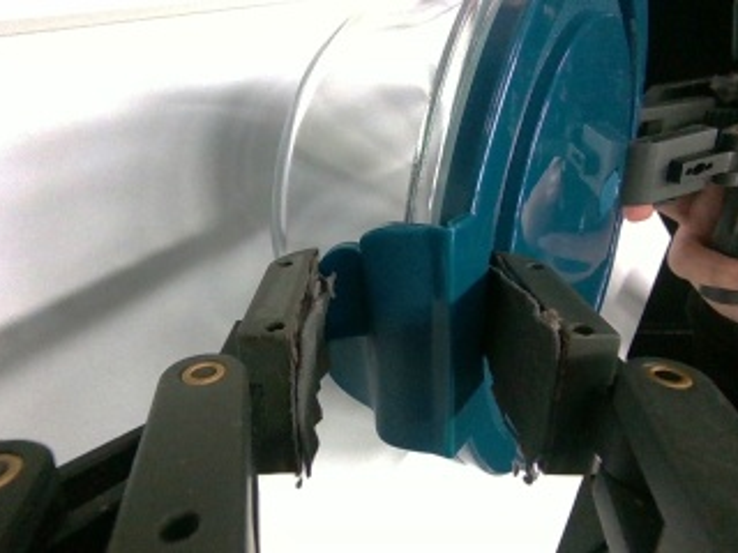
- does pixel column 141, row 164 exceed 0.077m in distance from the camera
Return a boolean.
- true
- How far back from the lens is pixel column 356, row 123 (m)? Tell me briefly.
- The depth of pixel column 356, row 123 is 0.232m.
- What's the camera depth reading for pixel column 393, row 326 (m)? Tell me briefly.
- The camera sees pixel column 393, row 326 at a depth of 0.097m.
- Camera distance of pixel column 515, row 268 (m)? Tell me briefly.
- The estimated depth of pixel column 515, row 268 from the camera is 0.096m.
